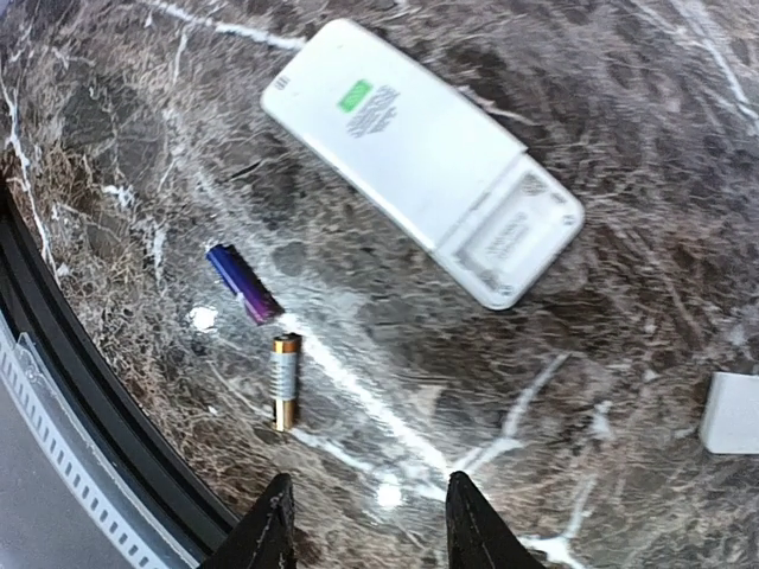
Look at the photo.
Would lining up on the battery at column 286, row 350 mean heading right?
Nope.
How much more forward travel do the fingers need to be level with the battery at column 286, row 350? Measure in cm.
Approximately 8.1 cm.
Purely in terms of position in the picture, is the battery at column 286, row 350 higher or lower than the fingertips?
Higher.
